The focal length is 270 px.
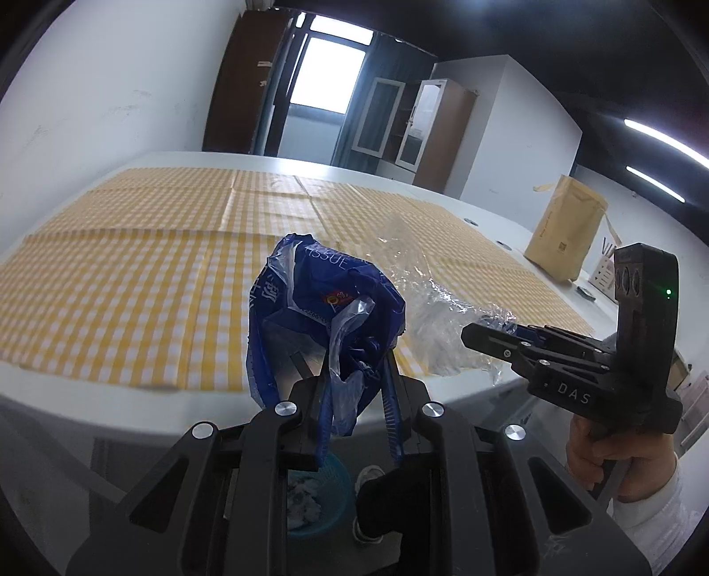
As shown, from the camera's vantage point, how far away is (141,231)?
30.1 centimetres

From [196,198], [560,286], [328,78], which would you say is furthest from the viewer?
[328,78]

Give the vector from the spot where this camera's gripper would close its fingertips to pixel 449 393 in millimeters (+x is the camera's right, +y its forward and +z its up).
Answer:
(85, 103, -58)

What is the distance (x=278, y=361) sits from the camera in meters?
0.109

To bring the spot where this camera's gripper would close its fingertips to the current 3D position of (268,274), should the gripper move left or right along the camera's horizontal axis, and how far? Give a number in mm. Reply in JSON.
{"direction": "left", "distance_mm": 37}

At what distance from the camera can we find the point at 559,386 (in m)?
0.116

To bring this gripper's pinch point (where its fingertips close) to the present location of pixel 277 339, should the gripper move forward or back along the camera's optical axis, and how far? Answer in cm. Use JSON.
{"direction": "back", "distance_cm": 2.2}

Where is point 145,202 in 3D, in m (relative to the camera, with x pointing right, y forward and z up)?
(-0.417, 0.393, 0.180)

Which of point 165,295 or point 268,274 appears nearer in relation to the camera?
point 268,274

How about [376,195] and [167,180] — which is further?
[376,195]

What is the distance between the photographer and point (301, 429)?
71 mm

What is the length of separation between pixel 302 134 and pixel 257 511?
3.919 meters

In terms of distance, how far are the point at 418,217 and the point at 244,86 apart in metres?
2.092

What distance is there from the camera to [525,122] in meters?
2.064

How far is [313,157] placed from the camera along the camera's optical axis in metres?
3.421

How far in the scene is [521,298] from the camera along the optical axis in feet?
1.604

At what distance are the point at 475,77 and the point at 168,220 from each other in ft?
10.498

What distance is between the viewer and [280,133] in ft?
9.502

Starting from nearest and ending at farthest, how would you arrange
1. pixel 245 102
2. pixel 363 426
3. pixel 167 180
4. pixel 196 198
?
pixel 363 426 → pixel 196 198 → pixel 167 180 → pixel 245 102

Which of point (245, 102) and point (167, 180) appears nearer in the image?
point (167, 180)

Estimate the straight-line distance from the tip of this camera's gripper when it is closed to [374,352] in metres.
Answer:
0.028

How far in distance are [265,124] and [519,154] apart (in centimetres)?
293.3

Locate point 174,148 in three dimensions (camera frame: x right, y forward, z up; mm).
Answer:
(-1096, 1184, 874)

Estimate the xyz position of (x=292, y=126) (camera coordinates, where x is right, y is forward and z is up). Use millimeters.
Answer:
(-876, 3083, 2246)

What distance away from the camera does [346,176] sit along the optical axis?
1032 millimetres

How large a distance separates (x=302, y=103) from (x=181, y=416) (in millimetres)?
3816

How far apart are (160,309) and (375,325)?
22.1cm
